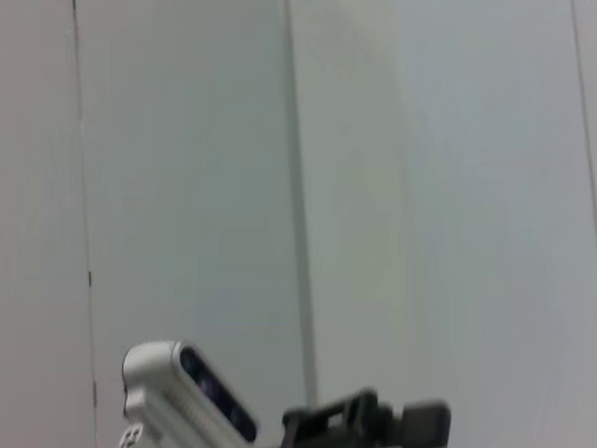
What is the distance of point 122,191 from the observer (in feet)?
4.802

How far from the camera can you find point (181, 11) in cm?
151.1

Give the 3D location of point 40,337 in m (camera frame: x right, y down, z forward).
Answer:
(-0.436, 0.192, 1.420)

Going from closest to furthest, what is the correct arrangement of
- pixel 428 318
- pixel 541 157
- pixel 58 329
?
1. pixel 541 157
2. pixel 428 318
3. pixel 58 329

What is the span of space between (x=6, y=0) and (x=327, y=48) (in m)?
0.618

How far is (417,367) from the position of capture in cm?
100.5

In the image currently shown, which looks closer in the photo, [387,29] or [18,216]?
[387,29]

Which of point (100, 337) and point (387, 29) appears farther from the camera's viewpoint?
point (100, 337)

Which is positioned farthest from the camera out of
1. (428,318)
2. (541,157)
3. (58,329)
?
(58,329)

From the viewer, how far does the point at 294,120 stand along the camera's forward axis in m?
1.469

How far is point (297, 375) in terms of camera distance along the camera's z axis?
145.0 centimetres

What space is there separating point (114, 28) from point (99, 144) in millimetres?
213

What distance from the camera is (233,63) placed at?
4.943ft

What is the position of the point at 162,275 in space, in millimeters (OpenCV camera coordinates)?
(-237, 90, 1452)

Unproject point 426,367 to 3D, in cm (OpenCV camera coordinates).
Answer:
(15.2, 17.1, 98.5)

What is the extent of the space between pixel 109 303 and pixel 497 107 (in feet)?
2.776

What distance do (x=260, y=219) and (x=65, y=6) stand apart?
0.510 metres

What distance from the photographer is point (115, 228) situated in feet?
4.773

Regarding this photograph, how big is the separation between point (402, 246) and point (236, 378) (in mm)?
530

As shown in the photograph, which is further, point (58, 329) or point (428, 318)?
point (58, 329)

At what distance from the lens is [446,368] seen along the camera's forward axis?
36.92 inches

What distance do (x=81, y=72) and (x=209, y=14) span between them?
0.249 m

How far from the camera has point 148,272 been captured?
145.0cm
